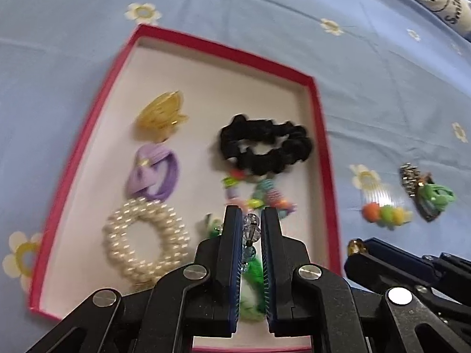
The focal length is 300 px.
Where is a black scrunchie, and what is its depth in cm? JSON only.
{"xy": [296, 146], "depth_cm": 26.7}
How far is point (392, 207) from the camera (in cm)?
28.8
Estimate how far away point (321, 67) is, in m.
0.41
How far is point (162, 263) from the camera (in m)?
0.18
